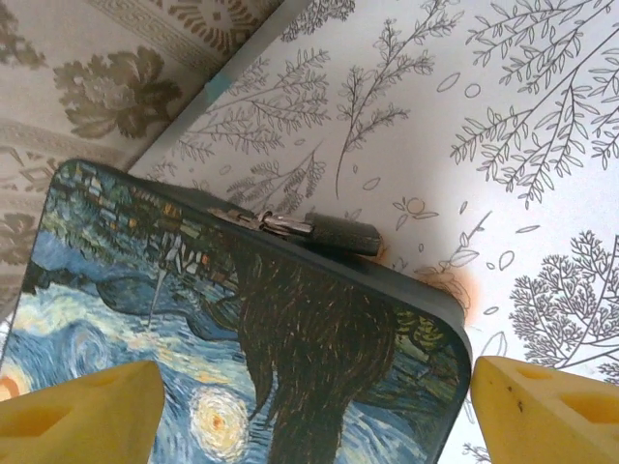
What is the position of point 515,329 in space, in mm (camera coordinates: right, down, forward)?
(84, 40, 154)

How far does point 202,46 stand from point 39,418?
0.203 meters

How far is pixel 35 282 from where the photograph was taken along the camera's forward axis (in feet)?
0.503

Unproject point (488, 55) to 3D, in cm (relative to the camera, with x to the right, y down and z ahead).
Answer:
(7.7, -7.7, 16.2)

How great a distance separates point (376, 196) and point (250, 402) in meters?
0.107

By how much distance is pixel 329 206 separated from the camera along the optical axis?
0.188 metres

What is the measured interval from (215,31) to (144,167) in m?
0.095

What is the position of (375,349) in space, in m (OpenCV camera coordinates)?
(0.017, 0.032, 0.102)

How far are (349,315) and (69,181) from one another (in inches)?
4.74

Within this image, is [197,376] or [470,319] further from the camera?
[470,319]

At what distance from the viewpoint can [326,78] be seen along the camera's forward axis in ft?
0.628

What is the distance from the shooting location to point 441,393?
95 mm

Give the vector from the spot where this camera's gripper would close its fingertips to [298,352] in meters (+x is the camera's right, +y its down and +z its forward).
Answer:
(-0.005, -0.001, 0.017)

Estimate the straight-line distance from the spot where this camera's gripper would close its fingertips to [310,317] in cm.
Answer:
1.9

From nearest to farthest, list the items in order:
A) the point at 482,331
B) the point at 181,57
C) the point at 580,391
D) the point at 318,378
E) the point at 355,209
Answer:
the point at 580,391, the point at 318,378, the point at 482,331, the point at 355,209, the point at 181,57

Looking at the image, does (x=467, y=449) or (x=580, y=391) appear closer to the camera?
(x=580, y=391)

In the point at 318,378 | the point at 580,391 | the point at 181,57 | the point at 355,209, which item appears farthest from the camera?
the point at 181,57

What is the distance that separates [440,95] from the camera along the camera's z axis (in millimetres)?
170

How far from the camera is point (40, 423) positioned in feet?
0.233

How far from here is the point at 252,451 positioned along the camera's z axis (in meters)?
0.114

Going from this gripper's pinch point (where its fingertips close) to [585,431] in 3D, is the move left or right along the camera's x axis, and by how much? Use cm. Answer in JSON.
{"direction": "right", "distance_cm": 4.2}

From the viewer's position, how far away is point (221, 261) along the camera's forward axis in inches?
4.76

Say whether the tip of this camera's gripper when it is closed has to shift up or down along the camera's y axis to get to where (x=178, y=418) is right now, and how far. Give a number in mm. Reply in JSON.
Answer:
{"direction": "down", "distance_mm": 27}

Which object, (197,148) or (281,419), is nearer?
(281,419)

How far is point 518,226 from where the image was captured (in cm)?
15.6

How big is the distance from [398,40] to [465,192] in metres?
0.079

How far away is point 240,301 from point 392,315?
4.7 cm
